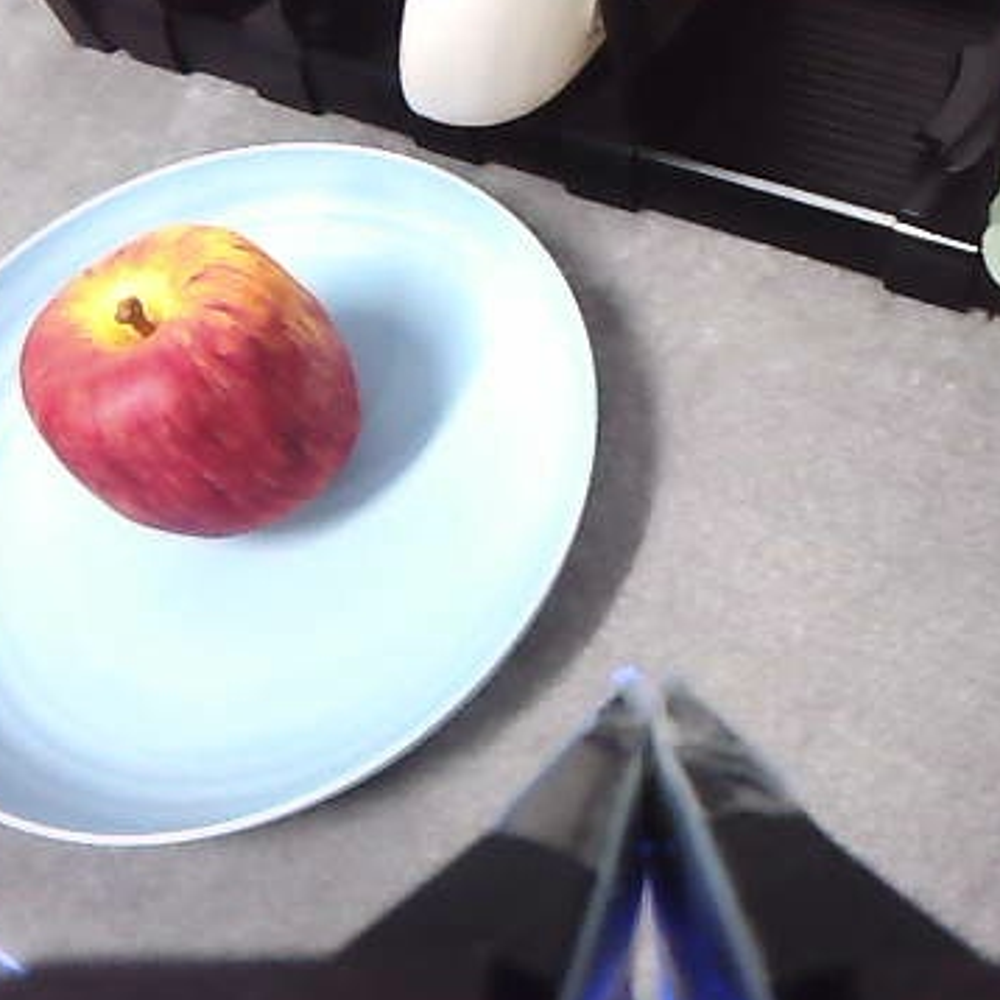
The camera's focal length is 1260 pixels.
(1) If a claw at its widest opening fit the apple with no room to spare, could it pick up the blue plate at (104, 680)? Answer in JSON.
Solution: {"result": "no"}
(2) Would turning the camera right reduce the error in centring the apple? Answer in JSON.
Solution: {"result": "no"}
